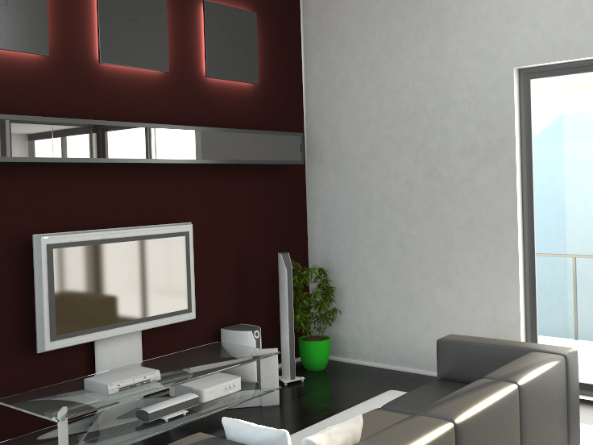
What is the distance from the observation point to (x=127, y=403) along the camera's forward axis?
555cm

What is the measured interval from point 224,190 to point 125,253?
1.36 meters

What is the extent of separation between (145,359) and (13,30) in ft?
8.83

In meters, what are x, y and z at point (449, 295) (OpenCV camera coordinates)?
(1.37, 0.65, 6.44)

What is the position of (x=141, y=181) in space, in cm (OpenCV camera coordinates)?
(-125, -33, 574)

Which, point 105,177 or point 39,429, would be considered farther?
point 105,177

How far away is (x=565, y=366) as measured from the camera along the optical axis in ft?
14.7

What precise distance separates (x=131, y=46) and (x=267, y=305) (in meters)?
2.77

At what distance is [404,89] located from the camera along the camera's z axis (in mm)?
6595

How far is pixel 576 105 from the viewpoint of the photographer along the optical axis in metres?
5.73

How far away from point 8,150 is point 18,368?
4.96 feet

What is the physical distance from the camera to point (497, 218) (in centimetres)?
611

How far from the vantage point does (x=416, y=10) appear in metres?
6.47

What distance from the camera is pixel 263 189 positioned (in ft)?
22.6

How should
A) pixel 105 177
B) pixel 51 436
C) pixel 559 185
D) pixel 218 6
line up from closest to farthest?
1. pixel 51 436
2. pixel 105 177
3. pixel 559 185
4. pixel 218 6

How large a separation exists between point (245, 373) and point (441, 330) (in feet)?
5.92

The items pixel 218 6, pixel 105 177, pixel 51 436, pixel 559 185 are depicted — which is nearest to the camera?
pixel 51 436

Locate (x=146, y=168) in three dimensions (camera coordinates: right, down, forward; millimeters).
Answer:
(-1217, -435, 5775)

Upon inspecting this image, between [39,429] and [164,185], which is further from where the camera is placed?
[164,185]

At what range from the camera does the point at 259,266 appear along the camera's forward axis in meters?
6.84

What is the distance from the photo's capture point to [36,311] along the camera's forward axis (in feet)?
16.0

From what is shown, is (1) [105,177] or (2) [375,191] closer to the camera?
(1) [105,177]

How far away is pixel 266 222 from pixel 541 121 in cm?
268
